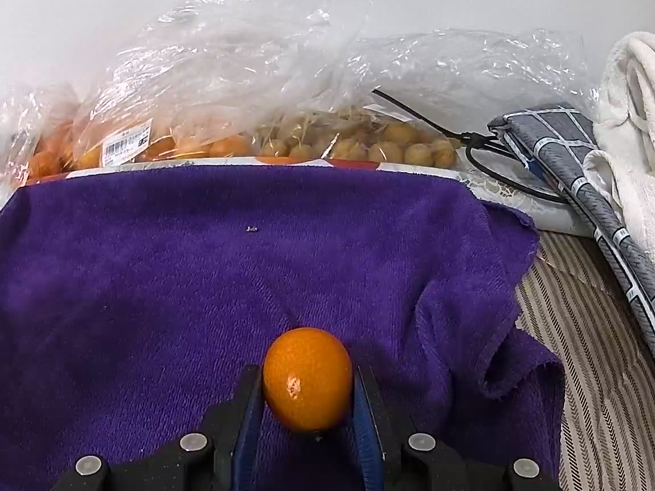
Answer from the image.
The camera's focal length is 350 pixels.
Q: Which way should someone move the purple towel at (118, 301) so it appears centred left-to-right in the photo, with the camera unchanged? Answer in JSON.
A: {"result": "right"}
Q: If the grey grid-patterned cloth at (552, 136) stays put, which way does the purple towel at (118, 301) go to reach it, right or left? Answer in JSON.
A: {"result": "right"}
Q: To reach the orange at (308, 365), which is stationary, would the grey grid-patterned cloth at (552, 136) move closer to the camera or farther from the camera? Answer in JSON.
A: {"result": "closer"}
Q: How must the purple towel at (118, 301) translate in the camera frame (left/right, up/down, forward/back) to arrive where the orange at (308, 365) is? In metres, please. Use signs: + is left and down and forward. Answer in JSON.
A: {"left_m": -0.102, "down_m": 0.017, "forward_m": -0.061}
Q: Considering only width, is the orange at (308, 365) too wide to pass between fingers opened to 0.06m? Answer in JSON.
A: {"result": false}
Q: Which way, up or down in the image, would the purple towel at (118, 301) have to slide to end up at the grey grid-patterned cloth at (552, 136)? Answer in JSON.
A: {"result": "up"}
